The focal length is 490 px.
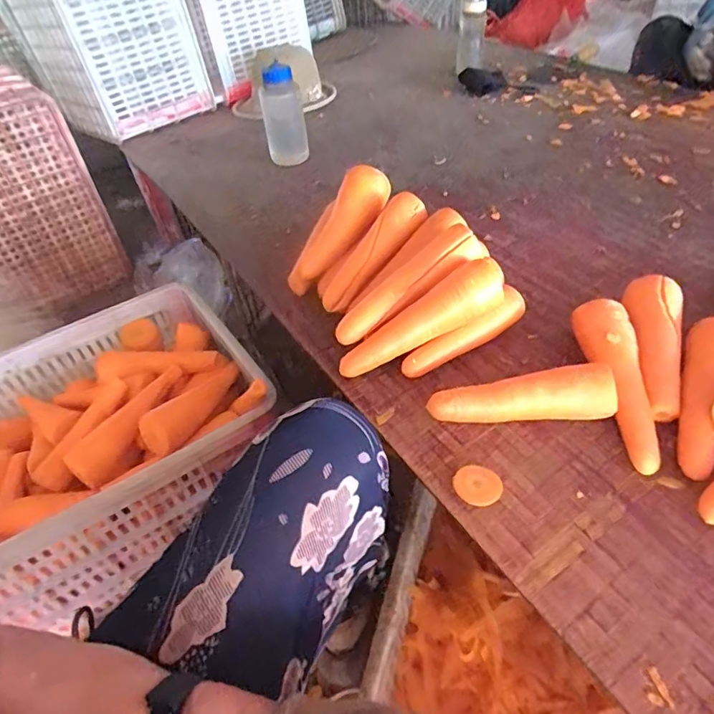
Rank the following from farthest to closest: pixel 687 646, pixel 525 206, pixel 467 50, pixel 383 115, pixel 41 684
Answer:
pixel 467 50 → pixel 383 115 → pixel 525 206 → pixel 687 646 → pixel 41 684

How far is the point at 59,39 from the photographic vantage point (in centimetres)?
108.4

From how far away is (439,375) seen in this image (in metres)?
0.562

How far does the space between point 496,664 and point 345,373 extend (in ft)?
1.108

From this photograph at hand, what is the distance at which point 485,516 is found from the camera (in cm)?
44.3

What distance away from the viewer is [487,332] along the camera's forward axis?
573mm

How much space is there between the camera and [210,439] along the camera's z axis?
0.625 metres

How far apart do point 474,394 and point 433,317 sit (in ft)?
0.328

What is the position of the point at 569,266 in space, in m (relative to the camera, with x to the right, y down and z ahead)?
(0.301, -0.128, 0.692)

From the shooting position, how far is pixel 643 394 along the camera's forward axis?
1.619ft

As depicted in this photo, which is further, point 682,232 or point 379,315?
point 682,232

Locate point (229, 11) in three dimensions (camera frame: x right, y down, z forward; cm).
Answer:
(-31.4, -85.3, 120.5)

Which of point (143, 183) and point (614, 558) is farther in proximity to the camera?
point (143, 183)

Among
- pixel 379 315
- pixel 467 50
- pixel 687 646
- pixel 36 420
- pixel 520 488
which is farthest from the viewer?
pixel 467 50

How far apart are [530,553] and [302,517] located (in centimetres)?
20.5

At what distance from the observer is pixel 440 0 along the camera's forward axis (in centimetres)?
167.6

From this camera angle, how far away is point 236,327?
1138 millimetres

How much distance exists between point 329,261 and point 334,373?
176mm

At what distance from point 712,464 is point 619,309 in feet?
0.591

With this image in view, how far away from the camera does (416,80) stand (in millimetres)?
1348

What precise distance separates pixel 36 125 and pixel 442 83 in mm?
1011

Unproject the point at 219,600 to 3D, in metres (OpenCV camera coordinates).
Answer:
(-0.097, 0.171, 0.344)
